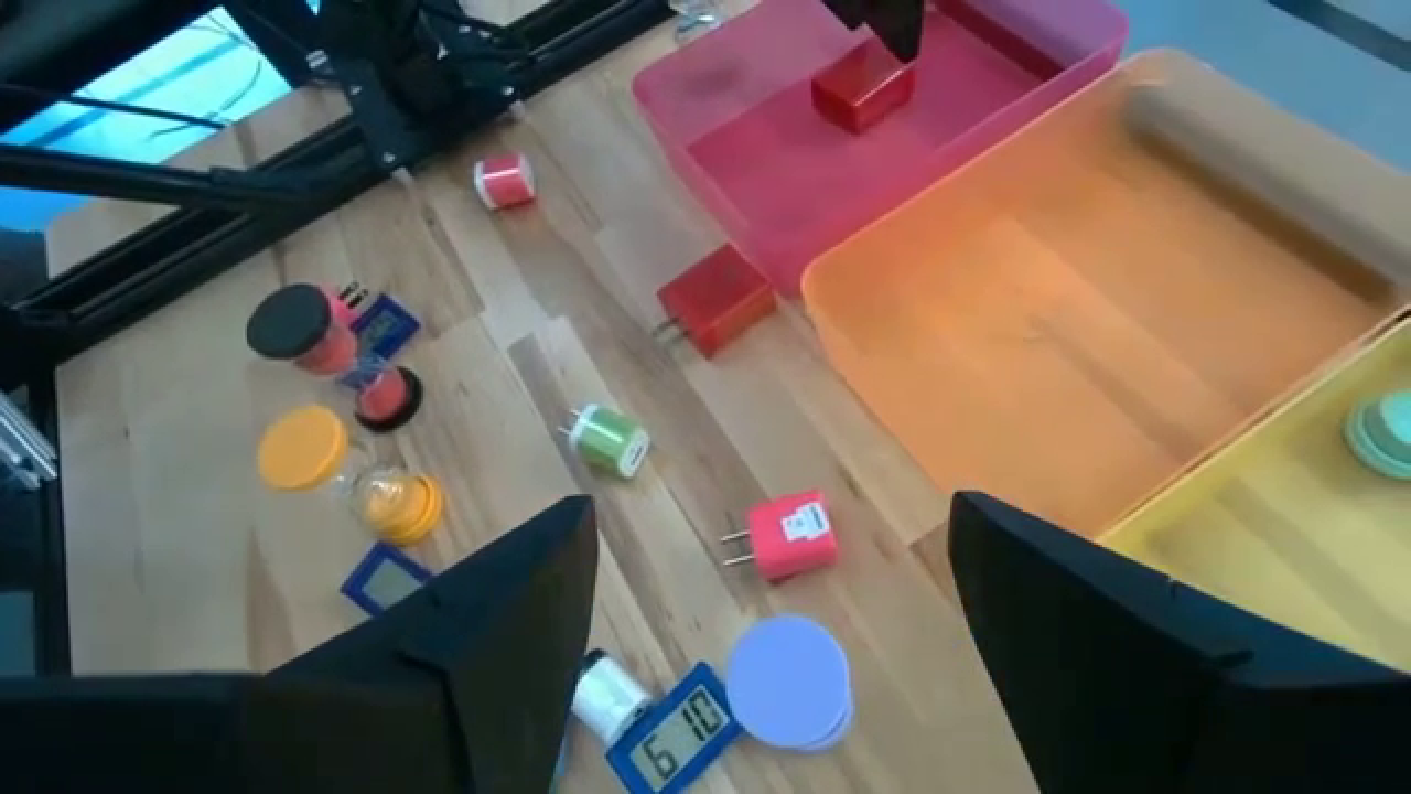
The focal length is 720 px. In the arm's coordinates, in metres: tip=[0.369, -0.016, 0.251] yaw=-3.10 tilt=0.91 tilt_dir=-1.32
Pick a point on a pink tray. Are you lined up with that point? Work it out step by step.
Pink tray: pixel (796, 179)
Spot straight below the gripper: (889, 711)
Error right in the picture: about -0.022 m
Error up in the picture: about 0.335 m
Picture right, in the arm's axes = (cos(yaw), sin(yaw)) = (cos(-3.10), sin(-3.10)) = (-0.999, -0.042)
Picture up, in the arm's axes = (-sin(yaw), cos(yaw)) = (0.042, -0.999)
Move = error right * picture right + error up * picture up = -0.022 * (-0.999, -0.042) + 0.335 * (0.042, -0.999) = (0.036, -0.334) m
Target = tip + move = (0.369, -0.016) + (0.036, -0.334) = (0.405, -0.350) m
Length of the move = sqrt(0.036^2 + (-0.334)^2) = 0.336 m
Lined up (within 0.02 m)? 0.336 >= 0.02, so no
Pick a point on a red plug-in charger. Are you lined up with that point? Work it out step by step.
Red plug-in charger: pixel (790, 537)
Spot straight below the gripper: (889, 711)
Error right in the picture: about -0.036 m
Error up in the picture: about 0.074 m
Picture right, in the arm's axes = (cos(yaw), sin(yaw)) = (cos(-3.10), sin(-3.10)) = (-0.999, -0.042)
Picture up, in the arm's axes = (-sin(yaw), cos(yaw)) = (0.042, -0.999)
Move = error right * picture right + error up * picture up = -0.036 * (-0.999, -0.042) + 0.074 * (0.042, -0.999) = (0.039, -0.072) m
Target = tip + move = (0.369, -0.016) + (0.039, -0.072) = (0.408, -0.088) m
Length of the move = sqrt(0.039^2 + (-0.072)^2) = 0.082 m
Lined up (within 0.02 m)? 0.082 >= 0.02, so no
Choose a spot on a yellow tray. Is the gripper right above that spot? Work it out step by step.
Yellow tray: pixel (1275, 528)
Spot straight below the gripper: (889, 711)
Error right in the picture: about 0.185 m
Error up in the picture: about 0.074 m
Picture right, in the arm's axes = (cos(yaw), sin(yaw)) = (cos(-3.10), sin(-3.10)) = (-0.999, -0.042)
Picture up, in the arm's axes = (-sin(yaw), cos(yaw)) = (0.042, -0.999)
Move = error right * picture right + error up * picture up = 0.185 * (-0.999, -0.042) + 0.074 * (0.042, -0.999) = (-0.182, -0.082) m
Target = tip + move = (0.369, -0.016) + (-0.182, -0.082) = (0.187, -0.098) m
Length of the move = sqrt((-0.182)^2 + (-0.082)^2) = 0.200 m
Lined up (within 0.02 m)? 0.200 >= 0.02, so no
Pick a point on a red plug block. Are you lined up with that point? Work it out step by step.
Red plug block: pixel (865, 87)
Spot straight below the gripper: (889, 711)
Error right in the picture: about 0.031 m (as if seen from straight overhead; perspective puts the point's pixel left of the landing spot)
Error up in the picture: about 0.381 m
Picture right, in the arm's axes = (cos(yaw), sin(yaw)) = (cos(-3.10), sin(-3.10)) = (-0.999, -0.042)
Picture up, in the arm's axes = (-sin(yaw), cos(yaw)) = (0.042, -0.999)
Move = error right * picture right + error up * picture up = 0.031 * (-0.999, -0.042) + 0.381 * (0.042, -0.999) = (-0.015, -0.382) m
Target = tip + move = (0.369, -0.016) + (-0.015, -0.382) = (0.354, -0.398) m
Length of the move = sqrt((-0.015)^2 + (-0.382)^2) = 0.382 m
Lined up (within 0.02 m)? 0.382 >= 0.02, so no
